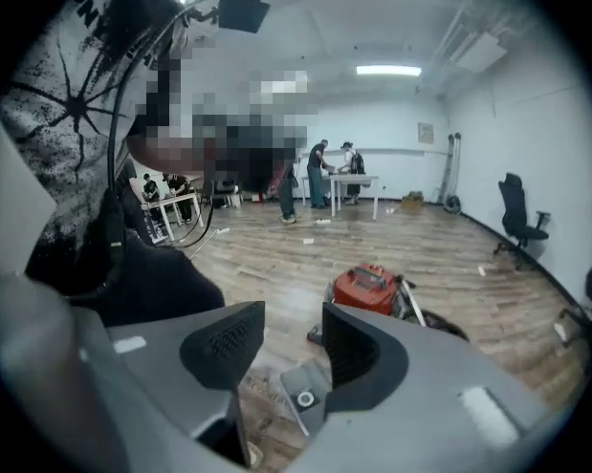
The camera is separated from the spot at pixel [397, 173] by 11ft.
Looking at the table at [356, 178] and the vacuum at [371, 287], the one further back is the table.
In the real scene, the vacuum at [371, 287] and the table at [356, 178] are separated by 7ft, point to point.
